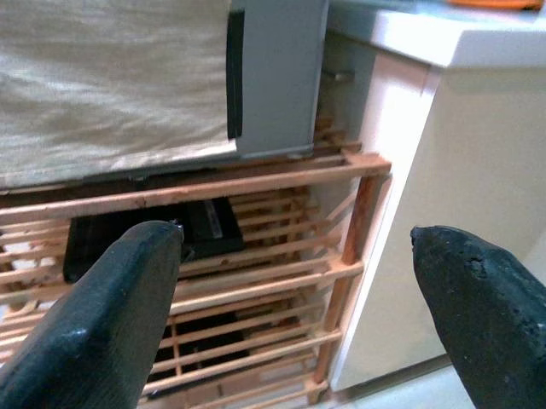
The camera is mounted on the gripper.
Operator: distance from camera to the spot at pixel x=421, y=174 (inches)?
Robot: 16.7 in.
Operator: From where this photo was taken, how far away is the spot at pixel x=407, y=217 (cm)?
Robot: 46.4 cm.
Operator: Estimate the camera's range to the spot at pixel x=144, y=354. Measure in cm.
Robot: 7.6 cm.
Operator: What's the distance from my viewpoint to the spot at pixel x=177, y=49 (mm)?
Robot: 296 mm.
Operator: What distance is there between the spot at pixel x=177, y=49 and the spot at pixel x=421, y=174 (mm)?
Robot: 308 mm.
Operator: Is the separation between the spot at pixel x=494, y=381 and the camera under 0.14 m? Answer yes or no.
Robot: Yes.
